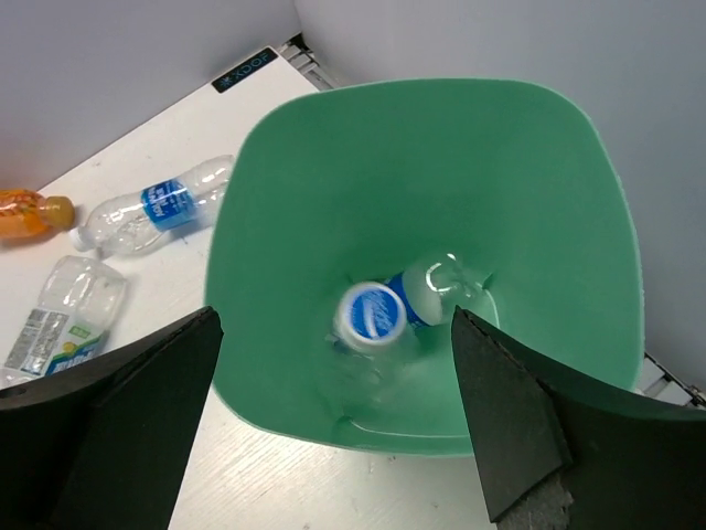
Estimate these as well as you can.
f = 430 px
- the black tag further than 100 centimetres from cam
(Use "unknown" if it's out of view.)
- nope
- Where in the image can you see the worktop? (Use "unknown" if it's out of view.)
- [154, 138]
